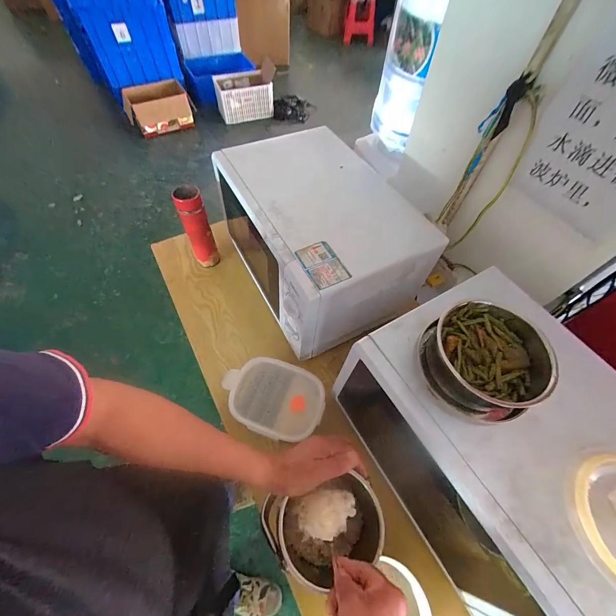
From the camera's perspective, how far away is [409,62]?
0.81m

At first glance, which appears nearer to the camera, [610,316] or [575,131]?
[575,131]

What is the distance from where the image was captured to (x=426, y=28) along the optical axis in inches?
29.35

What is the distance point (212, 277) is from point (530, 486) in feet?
2.72

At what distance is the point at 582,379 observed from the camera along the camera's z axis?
0.44 metres

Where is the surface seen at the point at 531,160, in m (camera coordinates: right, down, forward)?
(0.420, -0.277, 0.552)

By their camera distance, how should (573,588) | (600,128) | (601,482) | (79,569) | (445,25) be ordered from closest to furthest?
1. (79,569)
2. (573,588)
3. (601,482)
4. (600,128)
5. (445,25)

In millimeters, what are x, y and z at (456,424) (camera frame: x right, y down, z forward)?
(196, 155, 388)

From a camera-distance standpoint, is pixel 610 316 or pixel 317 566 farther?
pixel 610 316

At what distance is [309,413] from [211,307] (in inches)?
15.93

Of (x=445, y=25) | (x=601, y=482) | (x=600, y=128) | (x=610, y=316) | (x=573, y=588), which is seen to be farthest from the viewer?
(x=445, y=25)

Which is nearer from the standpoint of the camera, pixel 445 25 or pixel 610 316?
pixel 610 316

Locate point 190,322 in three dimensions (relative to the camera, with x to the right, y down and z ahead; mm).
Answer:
(-310, 39, 774)

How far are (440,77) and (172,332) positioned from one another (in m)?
1.71

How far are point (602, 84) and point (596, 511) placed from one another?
23.00 inches

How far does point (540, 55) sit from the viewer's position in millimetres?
471

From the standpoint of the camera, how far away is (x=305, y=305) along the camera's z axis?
52.6 centimetres

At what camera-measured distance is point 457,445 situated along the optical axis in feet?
1.24

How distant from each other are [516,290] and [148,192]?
2731 millimetres

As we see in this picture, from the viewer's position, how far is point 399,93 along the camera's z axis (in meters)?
0.91

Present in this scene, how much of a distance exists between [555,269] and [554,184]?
16.3 centimetres

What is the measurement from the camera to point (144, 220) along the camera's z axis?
2.23m

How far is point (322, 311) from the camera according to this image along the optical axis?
550 mm
